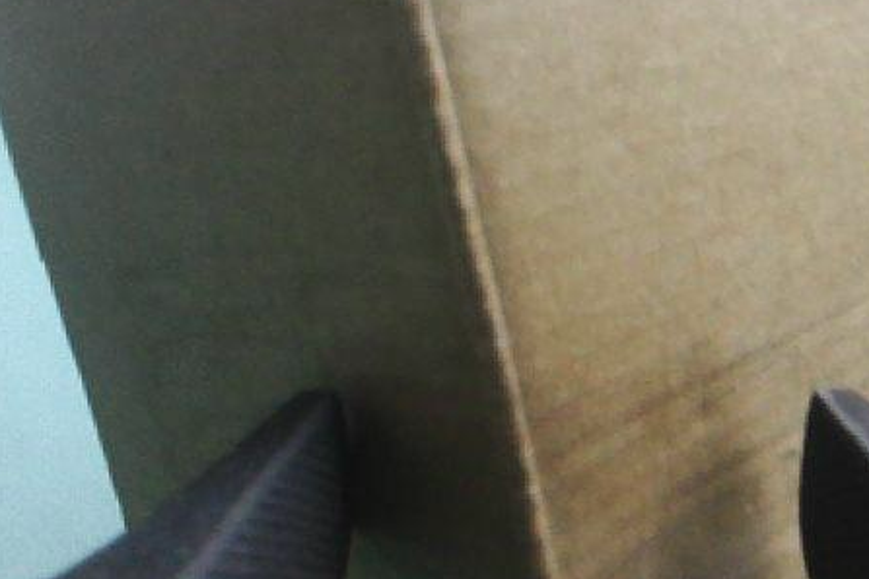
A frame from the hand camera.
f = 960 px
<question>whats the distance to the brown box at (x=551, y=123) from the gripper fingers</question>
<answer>That's about 1.7in.</answer>
